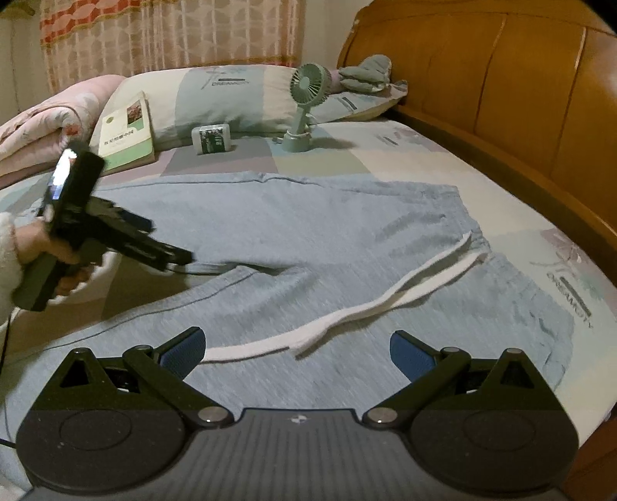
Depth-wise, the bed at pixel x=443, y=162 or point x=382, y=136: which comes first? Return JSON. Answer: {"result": "bed at pixel x=443, y=162"}
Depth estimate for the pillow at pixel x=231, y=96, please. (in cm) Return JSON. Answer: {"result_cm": 65.9}
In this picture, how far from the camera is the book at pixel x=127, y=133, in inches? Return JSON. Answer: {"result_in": 24.3}
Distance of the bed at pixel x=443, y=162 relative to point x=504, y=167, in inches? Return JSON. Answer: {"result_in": 6.0}
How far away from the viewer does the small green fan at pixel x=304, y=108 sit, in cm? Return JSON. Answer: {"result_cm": 56.9}
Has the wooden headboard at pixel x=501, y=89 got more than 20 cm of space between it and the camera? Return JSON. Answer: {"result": true}
